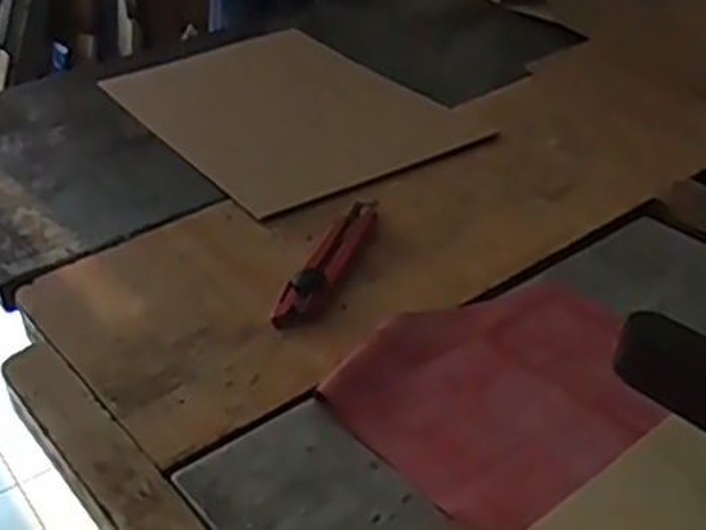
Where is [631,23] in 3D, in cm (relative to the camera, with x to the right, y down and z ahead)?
(29.6, -25.7, 98.0)

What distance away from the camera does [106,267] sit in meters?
0.65

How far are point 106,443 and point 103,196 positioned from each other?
276mm

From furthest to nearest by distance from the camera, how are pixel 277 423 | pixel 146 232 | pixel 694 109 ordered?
1. pixel 694 109
2. pixel 146 232
3. pixel 277 423

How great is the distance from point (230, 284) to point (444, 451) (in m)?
0.20

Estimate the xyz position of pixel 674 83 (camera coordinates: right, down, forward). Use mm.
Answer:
(303, -171, 870)

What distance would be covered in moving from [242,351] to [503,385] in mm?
158

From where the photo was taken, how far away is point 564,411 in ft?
1.69

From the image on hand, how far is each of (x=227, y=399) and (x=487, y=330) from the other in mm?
169

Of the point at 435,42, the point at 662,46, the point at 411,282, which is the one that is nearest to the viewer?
the point at 411,282

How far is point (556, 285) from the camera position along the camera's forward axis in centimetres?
61.3

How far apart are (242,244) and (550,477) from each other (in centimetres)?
28.2

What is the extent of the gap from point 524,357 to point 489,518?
12.9 centimetres

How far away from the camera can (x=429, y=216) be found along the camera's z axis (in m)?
0.69

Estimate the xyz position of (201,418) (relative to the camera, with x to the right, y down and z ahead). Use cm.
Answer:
(-8.6, 8.7, 51.2)

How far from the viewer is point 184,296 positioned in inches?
23.77

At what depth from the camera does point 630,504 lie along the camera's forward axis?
446 millimetres

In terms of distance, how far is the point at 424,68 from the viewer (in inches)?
40.59

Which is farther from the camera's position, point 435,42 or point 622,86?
point 435,42

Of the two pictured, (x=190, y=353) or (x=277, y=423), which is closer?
(x=277, y=423)

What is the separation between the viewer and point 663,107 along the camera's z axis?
0.83 m

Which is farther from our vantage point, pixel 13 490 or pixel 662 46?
pixel 13 490

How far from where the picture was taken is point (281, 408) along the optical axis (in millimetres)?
518
